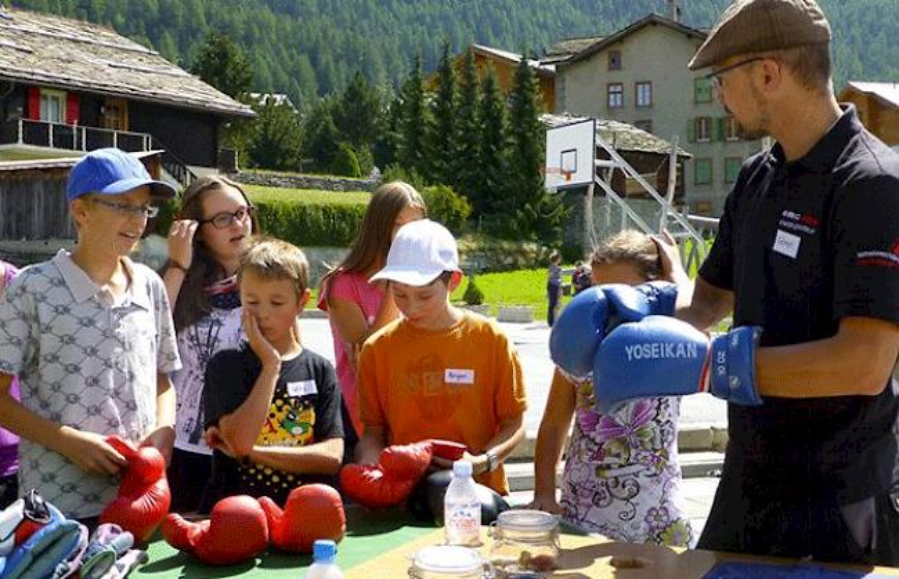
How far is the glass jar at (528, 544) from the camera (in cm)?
260.0
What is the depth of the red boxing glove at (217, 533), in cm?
273.4
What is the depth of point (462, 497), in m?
2.73
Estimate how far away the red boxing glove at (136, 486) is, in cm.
281.6
